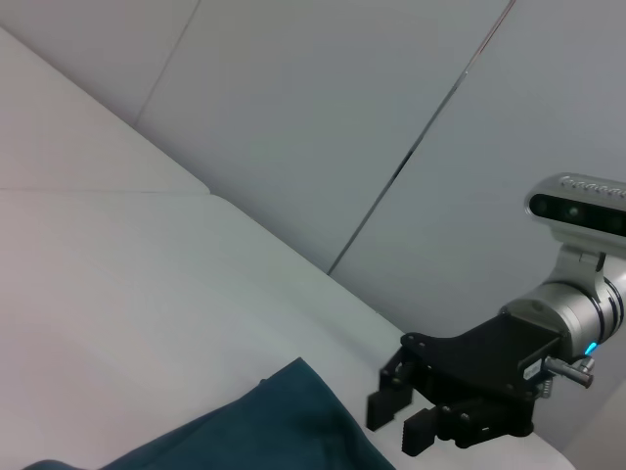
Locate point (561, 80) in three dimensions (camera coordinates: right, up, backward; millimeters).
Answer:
(309, 191, -727)

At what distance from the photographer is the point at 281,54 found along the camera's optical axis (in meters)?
0.851

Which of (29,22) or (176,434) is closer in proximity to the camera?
(176,434)

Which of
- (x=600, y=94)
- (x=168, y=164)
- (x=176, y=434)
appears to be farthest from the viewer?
(x=168, y=164)

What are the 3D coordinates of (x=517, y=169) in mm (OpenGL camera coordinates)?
(266, 87, -754)

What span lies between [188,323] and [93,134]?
397mm

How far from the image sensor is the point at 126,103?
3.098ft

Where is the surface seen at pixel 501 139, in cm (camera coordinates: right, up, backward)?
(24.6, 12.6, -75.8)

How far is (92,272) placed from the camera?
46.7 centimetres

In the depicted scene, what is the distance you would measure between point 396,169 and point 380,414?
0.486 m

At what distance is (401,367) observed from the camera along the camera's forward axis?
38.2 cm

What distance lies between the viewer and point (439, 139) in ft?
2.574

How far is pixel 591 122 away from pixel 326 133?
33.4 cm

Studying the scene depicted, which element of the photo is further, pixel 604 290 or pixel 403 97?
pixel 403 97

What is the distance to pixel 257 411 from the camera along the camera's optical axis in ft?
1.295

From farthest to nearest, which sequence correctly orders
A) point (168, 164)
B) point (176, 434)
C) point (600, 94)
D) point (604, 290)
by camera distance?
point (168, 164), point (600, 94), point (604, 290), point (176, 434)

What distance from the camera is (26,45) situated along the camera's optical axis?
981 mm

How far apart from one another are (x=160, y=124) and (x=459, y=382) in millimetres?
707

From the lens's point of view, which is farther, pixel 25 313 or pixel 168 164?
pixel 168 164

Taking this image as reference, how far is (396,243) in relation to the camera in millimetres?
815

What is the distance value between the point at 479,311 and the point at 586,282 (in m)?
0.359

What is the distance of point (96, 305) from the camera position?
428mm

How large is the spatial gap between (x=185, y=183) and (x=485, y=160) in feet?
1.310
